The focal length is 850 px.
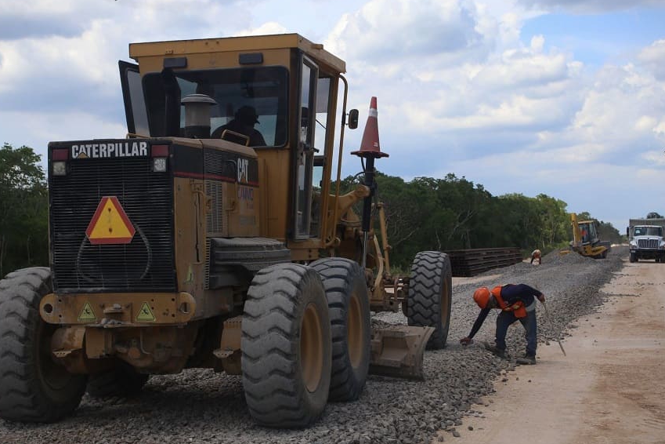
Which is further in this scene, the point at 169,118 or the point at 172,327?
the point at 169,118

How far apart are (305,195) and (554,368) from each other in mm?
4565

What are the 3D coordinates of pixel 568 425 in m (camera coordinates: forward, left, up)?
(7.82, -2.16, -1.86)

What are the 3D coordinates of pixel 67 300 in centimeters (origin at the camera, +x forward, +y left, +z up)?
(667, 208, -62)

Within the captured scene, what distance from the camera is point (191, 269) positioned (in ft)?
21.8

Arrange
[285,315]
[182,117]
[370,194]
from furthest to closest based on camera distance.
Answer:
[370,194] > [182,117] > [285,315]

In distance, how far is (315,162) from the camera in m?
9.20

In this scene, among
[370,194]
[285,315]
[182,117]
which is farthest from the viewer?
[370,194]

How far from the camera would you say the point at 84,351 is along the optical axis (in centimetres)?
686

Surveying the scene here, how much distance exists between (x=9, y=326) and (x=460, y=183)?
206 feet

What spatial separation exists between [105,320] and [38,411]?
42.9 inches

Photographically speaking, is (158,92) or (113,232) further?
(158,92)

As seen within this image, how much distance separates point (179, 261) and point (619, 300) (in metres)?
18.6

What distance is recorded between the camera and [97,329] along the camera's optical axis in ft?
21.9

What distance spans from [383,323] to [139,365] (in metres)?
5.41

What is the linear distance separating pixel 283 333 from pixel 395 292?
5442mm

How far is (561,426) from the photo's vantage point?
7776mm

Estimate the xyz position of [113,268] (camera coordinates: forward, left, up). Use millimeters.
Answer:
(6642, 1715, -364)

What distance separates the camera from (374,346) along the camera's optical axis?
920cm

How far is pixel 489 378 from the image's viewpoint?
10.1m

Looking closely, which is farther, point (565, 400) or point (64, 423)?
point (565, 400)

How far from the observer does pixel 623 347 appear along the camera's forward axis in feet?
43.7

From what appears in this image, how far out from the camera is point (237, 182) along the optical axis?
24.6 feet
